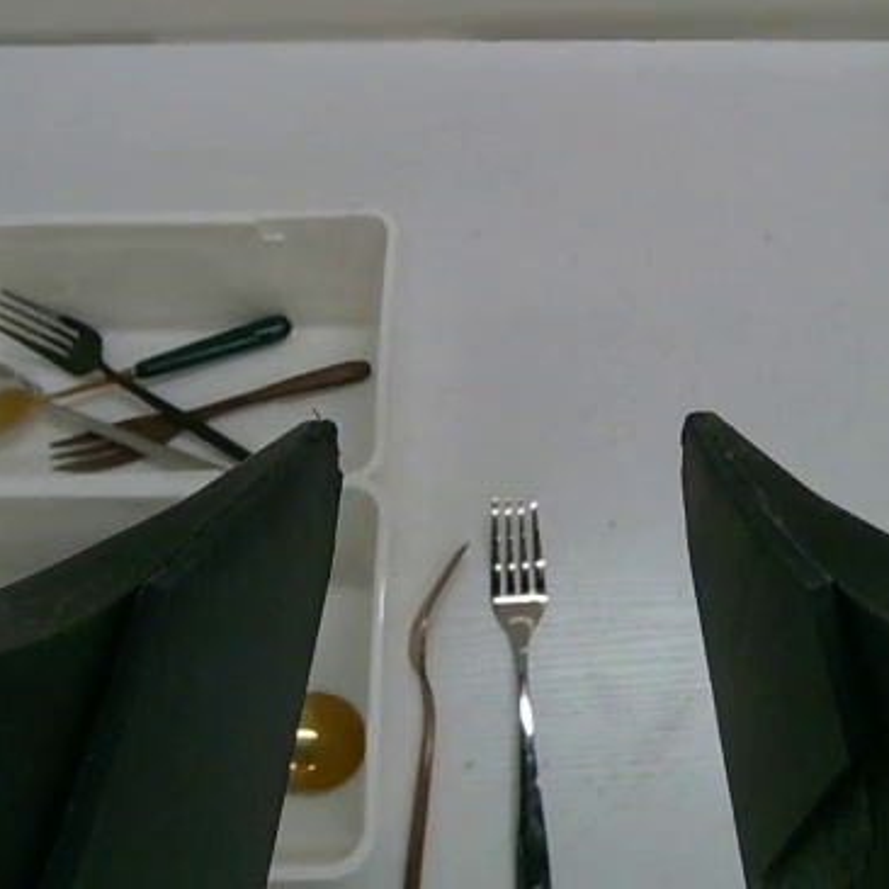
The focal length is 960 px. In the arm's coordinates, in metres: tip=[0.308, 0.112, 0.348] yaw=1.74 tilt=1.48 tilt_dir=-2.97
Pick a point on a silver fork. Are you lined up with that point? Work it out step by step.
Silver fork: at (521, 596)
Spot straight below the gripper: (538, 778)
Offset right in the picture ≈ -0.008 m
Offset up in the picture ≈ 0.078 m
Picture right, in the arm's axes = (cos(yaw), sin(yaw)) = (cos(1.74), sin(1.74)) = (-0.168, 0.986)
Picture up, in the arm's axes = (-sin(yaw), cos(yaw)) = (-0.986, -0.168)
Move = offset right × picture right + offset up × picture up = -0.008 × (-0.168, 0.986) + 0.078 × (-0.986, -0.168) = (-0.076, -0.021) m
Target = tip + move = (0.308, 0.112) + (-0.076, -0.021) = (0.232, 0.091) m
Length of the move = √((-0.076)² + (-0.021)²) = 0.079 m
Lined up (within 0.02 m)? 0.079 ≥ 0.02, so no
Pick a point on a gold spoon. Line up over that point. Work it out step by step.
Gold spoon: at (331, 732)
Spot straight below the gripper: (538, 778)
Offset right in the picture ≈ -0.089 m
Offset up in the picture ≈ 0.016 m
Picture right, in the arm's axes = (cos(yaw), sin(yaw)) = (cos(1.74), sin(1.74)) = (-0.168, 0.986)
Picture up, in the arm's axes = (-sin(yaw), cos(yaw)) = (-0.986, -0.168)
Move = offset right × picture right + offset up × picture up = -0.089 × (-0.168, 0.986) + 0.016 × (-0.986, -0.168) = (-0.001, -0.090) m
Target = tip + move = (0.308, 0.112) + (-0.001, -0.090) = (0.307, 0.022) m
Length of the move = √((-0.001)² + (-0.090)²) = 0.090 m
Lined up already (within 0.02 m)? 0.090 ≥ 0.02, so no
